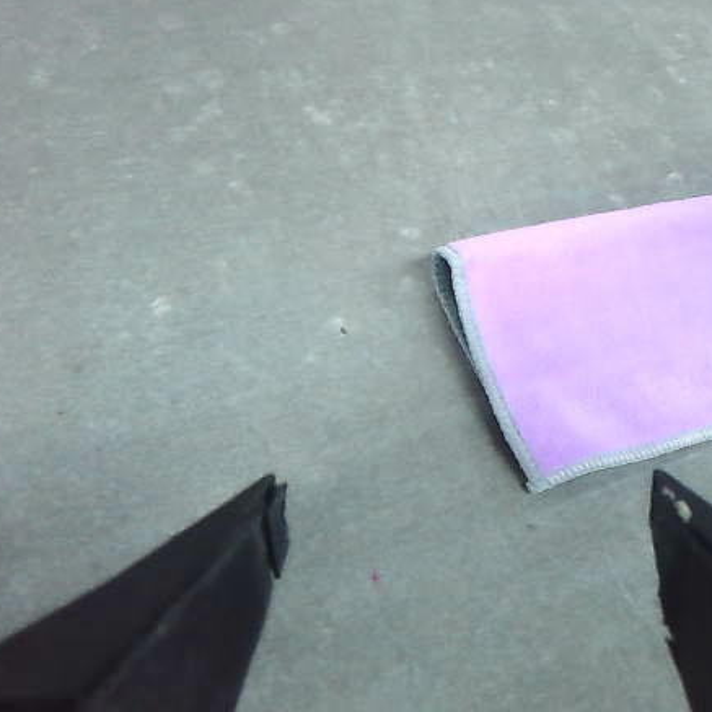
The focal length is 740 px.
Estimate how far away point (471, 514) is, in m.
0.314
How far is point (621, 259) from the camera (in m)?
0.390
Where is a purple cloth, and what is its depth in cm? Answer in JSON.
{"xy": [628, 336], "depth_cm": 37.1}
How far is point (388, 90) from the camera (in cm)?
43.9
